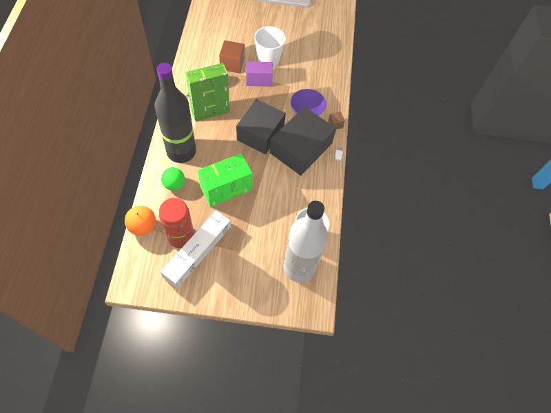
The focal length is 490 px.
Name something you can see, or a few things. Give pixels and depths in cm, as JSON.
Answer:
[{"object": "box", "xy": [259, 73], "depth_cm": 133.7}, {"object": "block", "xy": [232, 56], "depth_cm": 135.0}, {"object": "cup", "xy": [269, 40], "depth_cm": 140.5}, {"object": "bottle", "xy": [174, 118], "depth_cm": 109.1}]

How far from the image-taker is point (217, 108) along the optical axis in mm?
1299

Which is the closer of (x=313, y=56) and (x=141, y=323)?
(x=313, y=56)

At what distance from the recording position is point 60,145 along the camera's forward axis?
1.431 meters

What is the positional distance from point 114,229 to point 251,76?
0.950 metres

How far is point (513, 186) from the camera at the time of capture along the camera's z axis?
2.150 meters

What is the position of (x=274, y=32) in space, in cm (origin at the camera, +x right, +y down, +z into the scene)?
(-0.3, -48.6, 138.1)

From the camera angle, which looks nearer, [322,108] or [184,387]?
[322,108]

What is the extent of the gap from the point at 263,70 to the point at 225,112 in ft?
0.505

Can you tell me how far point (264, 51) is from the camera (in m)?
1.345

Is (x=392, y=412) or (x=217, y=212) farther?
(x=392, y=412)

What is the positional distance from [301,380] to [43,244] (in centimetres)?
96.4

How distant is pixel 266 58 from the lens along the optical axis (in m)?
1.374

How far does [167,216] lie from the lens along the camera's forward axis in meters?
1.031

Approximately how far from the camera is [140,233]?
112.0 cm

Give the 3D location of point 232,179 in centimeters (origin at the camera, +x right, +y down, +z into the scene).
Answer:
(-10.0, -6.3, 114.6)

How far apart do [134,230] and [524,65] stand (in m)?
1.589

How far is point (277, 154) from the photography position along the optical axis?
1.258 meters
